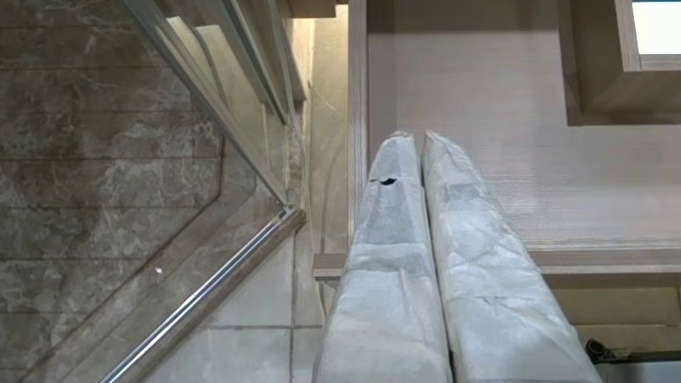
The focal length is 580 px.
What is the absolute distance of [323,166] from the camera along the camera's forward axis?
0.906m

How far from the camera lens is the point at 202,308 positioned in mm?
812

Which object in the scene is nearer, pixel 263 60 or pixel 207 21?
pixel 207 21

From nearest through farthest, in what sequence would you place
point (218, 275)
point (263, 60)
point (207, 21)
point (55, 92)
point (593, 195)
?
point (207, 21) → point (593, 195) → point (263, 60) → point (218, 275) → point (55, 92)

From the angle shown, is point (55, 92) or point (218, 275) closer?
point (218, 275)

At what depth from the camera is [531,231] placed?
607 mm

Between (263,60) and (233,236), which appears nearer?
(263,60)

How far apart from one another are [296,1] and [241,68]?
0.150m

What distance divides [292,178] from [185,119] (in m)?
0.196

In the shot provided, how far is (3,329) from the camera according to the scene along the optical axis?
83.1cm

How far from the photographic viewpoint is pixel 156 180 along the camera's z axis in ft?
2.883

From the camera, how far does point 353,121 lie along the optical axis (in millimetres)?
494

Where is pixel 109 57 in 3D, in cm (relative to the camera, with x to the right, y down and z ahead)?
(-37.1, -21.6, 93.2)

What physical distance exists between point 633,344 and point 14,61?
3.433ft

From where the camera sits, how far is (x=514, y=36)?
663mm

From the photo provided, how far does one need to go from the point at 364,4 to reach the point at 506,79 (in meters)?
0.202

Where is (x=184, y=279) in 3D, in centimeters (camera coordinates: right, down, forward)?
(-22.2, 12.4, 82.7)

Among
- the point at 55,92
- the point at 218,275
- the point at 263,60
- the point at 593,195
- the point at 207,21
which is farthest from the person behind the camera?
the point at 55,92

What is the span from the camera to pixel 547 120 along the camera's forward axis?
63.7 centimetres

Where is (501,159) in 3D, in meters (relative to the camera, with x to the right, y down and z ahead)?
(0.177, -0.035, 0.628)

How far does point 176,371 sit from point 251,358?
106mm

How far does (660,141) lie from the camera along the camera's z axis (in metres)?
0.625

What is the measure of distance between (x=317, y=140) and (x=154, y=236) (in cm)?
28.5
